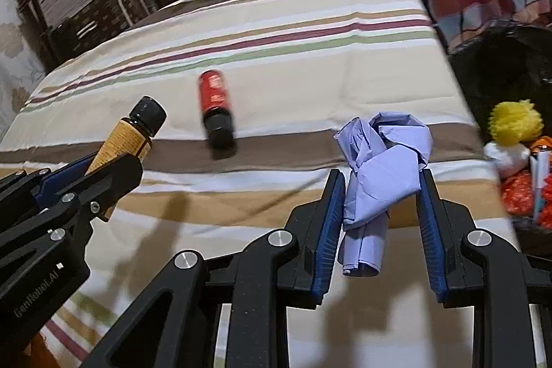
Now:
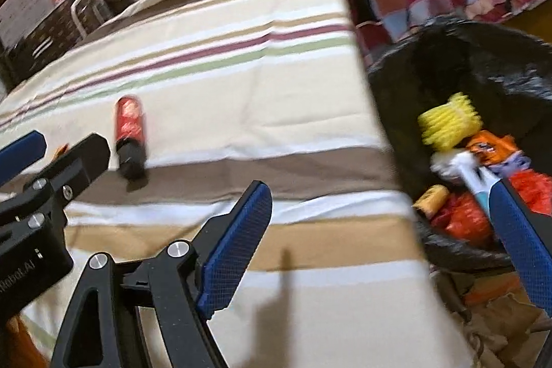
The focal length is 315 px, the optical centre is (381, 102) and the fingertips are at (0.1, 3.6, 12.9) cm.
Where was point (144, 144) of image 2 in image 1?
[232, 116]
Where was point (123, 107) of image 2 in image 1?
[209, 79]
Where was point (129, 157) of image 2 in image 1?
[219, 126]
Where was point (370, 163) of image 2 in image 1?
[466, 137]
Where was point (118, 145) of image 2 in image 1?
[205, 116]
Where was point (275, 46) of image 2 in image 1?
[362, 34]
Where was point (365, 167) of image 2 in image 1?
[462, 140]
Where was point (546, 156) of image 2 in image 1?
out of view
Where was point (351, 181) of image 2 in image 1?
[453, 151]
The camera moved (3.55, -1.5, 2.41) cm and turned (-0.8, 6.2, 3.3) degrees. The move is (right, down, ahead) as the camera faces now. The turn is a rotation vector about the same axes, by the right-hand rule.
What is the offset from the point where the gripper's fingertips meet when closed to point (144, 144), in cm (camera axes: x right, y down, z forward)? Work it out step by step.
In image 1: (232, 116)
Lens distortion: too large to triangulate
Depth by eye ≈ 16.8 cm
Right of the camera ≈ -16.2 cm
Down from the camera ≈ 2.9 cm
Offset = (right, down, depth) - fingertips = (-16.2, 2.9, 16.8) - (0.1, 3.6, 12.9) = (-16.3, -0.7, 3.9) cm
Between the fingers? no
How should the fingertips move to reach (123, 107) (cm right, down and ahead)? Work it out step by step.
In image 1: (209, 79)
Lens distortion: too large to triangulate
Depth by eye ≈ 17.0 cm
Right of the camera ≈ -18.6 cm
Down from the camera ≈ 0.4 cm
Offset = (right, down, depth) - fingertips = (-18.6, 0.4, 17.0) - (0.1, 3.6, 12.9) = (-18.7, -3.2, 4.1) cm
Between the fingers? no
